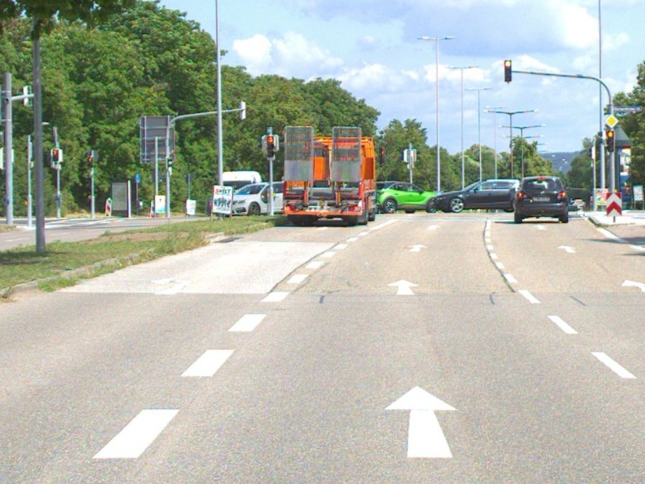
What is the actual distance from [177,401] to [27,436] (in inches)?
94.6

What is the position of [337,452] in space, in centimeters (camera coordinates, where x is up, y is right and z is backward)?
(-119, 9, -1374)

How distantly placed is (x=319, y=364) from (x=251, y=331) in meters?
4.16

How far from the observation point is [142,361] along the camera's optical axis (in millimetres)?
20665

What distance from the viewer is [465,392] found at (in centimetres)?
1778

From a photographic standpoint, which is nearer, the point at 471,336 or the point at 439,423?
the point at 439,423

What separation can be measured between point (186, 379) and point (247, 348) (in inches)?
131

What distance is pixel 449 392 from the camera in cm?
1767

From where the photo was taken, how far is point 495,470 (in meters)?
12.8

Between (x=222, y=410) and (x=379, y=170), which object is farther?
(x=379, y=170)

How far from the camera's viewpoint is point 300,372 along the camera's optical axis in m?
19.8

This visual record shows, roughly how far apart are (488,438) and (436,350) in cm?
754

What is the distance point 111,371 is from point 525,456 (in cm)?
683

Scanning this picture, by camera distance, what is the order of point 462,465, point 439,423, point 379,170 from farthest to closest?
point 379,170, point 439,423, point 462,465

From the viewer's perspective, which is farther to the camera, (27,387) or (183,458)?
(27,387)

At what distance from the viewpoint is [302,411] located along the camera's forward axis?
53.3ft

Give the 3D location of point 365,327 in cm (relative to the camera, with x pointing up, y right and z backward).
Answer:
(-91, 46, -2551)

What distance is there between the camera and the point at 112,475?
12.6 meters

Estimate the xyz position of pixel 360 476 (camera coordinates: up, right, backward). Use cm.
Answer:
(-122, 20, -1256)

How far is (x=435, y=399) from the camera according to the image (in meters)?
17.0

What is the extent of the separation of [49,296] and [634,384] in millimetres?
14642

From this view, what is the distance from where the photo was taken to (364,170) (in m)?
76.1

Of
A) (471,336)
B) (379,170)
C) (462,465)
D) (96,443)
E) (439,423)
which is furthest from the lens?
(379,170)
